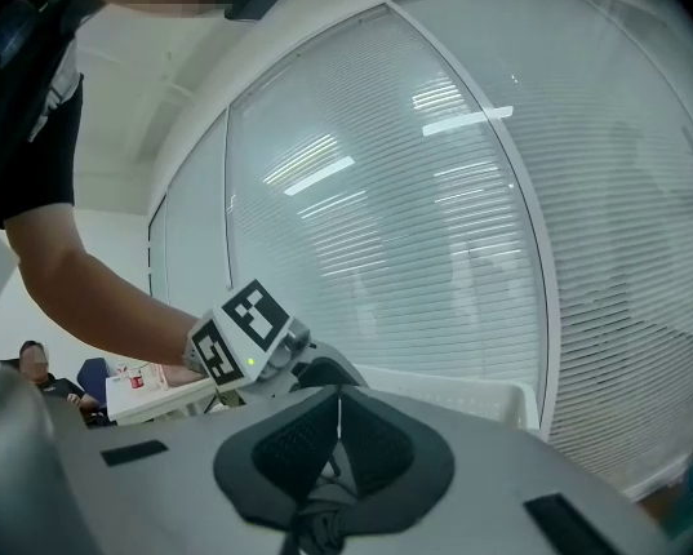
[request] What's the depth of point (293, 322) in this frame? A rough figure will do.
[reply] 20 cm
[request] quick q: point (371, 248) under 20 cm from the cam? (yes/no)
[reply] no
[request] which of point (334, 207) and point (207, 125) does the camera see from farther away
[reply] point (207, 125)
